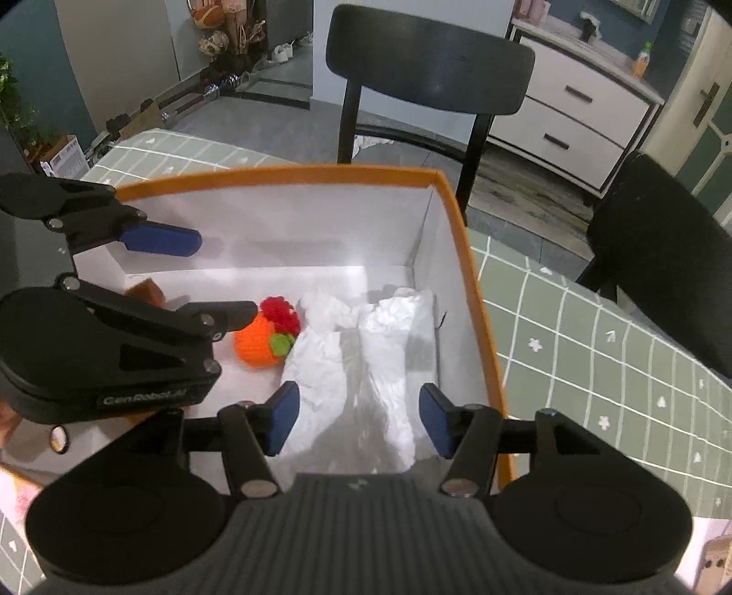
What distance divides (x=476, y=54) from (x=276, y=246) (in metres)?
0.549

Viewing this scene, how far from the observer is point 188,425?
82 millimetres

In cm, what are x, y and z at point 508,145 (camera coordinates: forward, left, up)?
(149.1, -74.6, 82.8)

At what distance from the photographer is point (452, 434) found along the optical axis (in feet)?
0.305

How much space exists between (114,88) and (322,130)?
4.619 feet

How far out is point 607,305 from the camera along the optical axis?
0.309 m

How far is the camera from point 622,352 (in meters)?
0.284

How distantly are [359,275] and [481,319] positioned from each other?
150 mm

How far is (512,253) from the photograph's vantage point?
331 mm

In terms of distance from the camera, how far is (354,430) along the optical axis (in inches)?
7.90

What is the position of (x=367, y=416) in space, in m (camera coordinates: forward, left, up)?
(0.200, -0.004, -0.065)

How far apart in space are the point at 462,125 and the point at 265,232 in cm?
157.8

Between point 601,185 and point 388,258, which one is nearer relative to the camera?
point 388,258

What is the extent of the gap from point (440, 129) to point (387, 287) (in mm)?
1572

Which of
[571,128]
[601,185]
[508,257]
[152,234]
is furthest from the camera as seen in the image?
[601,185]

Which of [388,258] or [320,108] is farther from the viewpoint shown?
[320,108]

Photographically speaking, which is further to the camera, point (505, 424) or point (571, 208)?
point (571, 208)

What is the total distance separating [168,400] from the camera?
10.7 cm

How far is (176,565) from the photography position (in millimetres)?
33

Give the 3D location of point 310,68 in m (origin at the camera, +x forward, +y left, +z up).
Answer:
(2.056, 0.375, 1.767)

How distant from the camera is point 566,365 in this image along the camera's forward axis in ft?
0.906

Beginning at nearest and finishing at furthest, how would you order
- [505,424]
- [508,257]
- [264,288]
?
[505,424] < [264,288] < [508,257]

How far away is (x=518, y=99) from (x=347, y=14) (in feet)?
1.221
